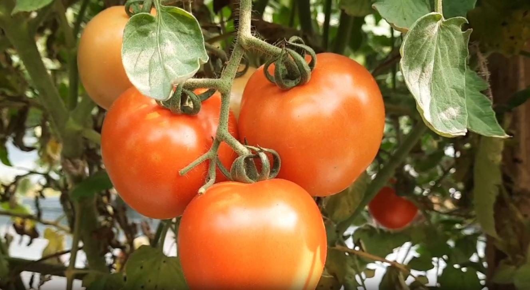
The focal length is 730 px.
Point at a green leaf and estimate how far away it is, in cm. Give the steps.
Location: (437, 72)
Edge pixels: (429, 14), (445, 136)
Apparent size = √((445 − 429)² + (136 − 14)²) = 123 px
Physical size ≈ 5.4 cm
Depth = focal length × physical size / apparent size = 730 × 5.4 / 123 = 32.0 cm
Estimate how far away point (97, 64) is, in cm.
42.9
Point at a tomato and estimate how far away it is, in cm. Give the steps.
Location: (317, 123)
Edge pixels: (239, 118), (383, 127)
Apparent size = √((383 − 239)² + (127 − 118)²) = 144 px
Physical size ≈ 7.2 cm
Depth = focal length × physical size / apparent size = 730 × 7.2 / 144 = 36.5 cm
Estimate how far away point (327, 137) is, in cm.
35.6
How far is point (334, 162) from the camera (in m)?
0.36
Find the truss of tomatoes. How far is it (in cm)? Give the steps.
Location: (238, 210)
Edge pixels: (115, 186), (376, 152)
Apparent size = √((376 − 115)² + (186 − 152)²) = 263 px
Physical size ≈ 12.9 cm
Depth = focal length × physical size / apparent size = 730 × 12.9 / 263 = 35.8 cm
